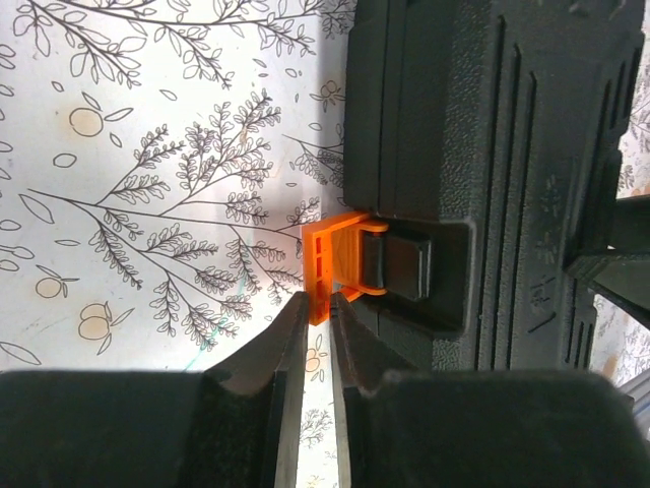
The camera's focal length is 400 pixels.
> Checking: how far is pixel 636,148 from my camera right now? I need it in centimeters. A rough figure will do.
37
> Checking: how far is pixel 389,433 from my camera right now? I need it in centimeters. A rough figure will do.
4
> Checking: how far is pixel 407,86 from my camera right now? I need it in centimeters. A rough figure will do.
14
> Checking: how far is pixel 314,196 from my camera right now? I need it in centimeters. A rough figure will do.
18
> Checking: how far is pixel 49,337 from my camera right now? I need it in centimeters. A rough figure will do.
13
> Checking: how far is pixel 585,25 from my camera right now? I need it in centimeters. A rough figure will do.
16
